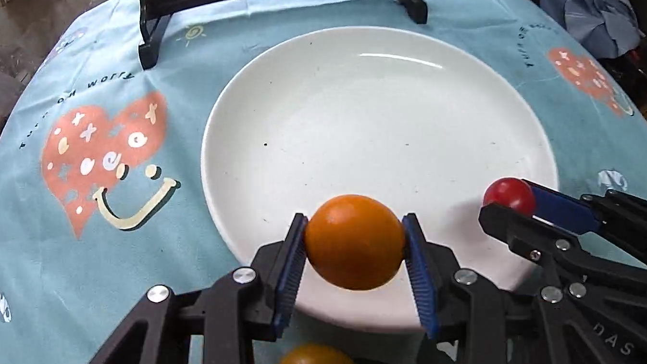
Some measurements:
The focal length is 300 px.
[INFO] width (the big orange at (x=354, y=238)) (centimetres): 3.6
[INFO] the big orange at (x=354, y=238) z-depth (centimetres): 9.5
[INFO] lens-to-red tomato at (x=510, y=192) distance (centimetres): 14.5
